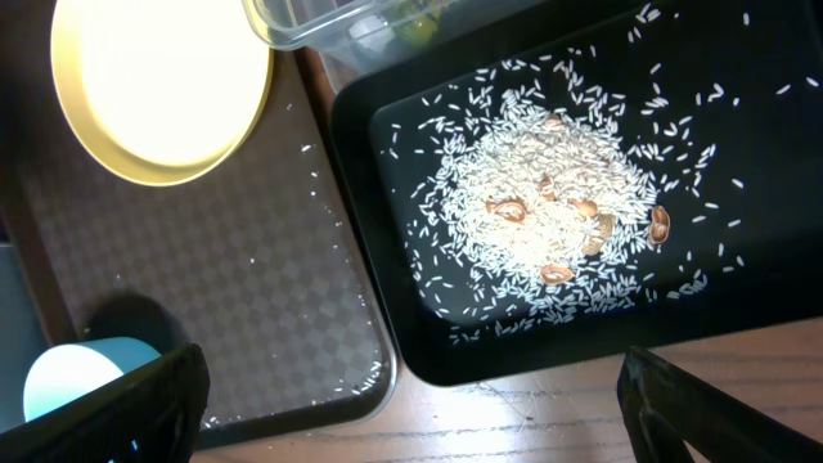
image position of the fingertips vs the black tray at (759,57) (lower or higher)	lower
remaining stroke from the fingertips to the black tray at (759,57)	16.6 centimeters
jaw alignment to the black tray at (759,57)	right by 18.5 centimeters, up by 6.3 centimeters
